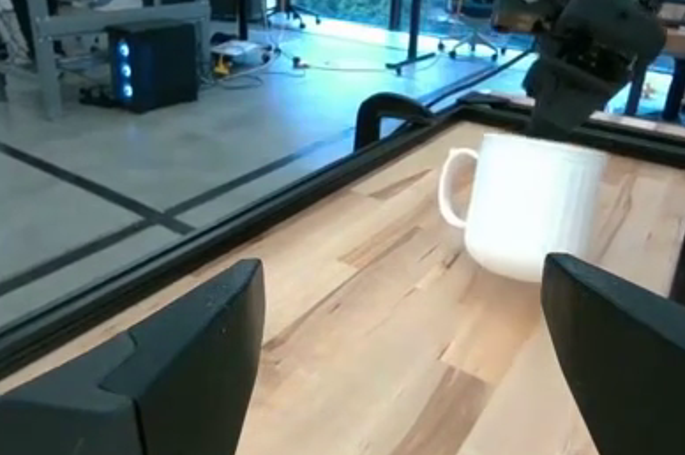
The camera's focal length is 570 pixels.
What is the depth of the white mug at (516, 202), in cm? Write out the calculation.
Actual size ≈ 9.6 cm
Opposite edges: (502, 274), (529, 138)
Size in pixels = sqrt((529 - 502)^2 + (274 - 138)^2) = 139 px
Distance = focal length * actual size / size in pixels = 570 * 9.6 / 139 = 39.4 cm
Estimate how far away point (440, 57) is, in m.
4.830
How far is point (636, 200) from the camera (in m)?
0.594
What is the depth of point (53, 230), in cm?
203.5
